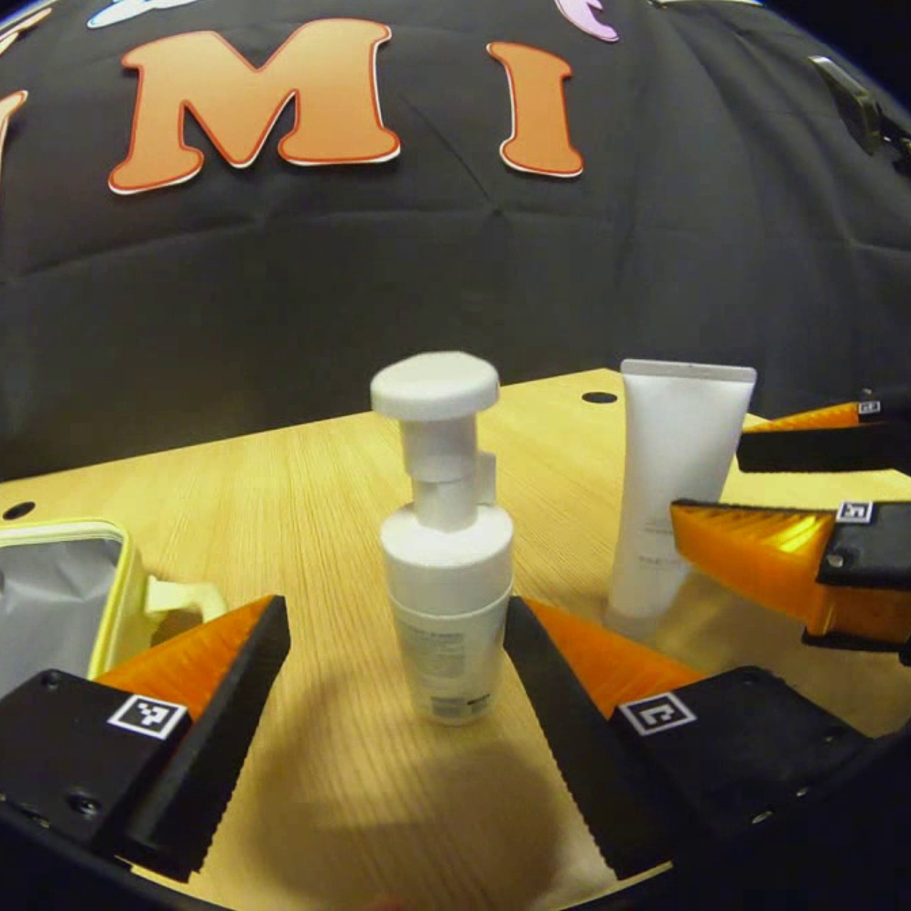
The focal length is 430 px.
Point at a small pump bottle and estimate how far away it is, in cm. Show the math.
Location: (446, 533)
Opposite edges: (382, 544), (513, 531)
Size in pixels = √((513 − 382)² + (544 − 531)²) = 132 px
True size ≈ 4.0 cm
Distance from the camera = focal length × true size / size in pixels = 430 × 4.0 / 132 = 13.0 cm
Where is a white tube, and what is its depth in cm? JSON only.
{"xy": [687, 400], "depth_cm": 15.0}
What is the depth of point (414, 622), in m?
0.133
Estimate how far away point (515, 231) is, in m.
0.575
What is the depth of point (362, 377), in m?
0.631
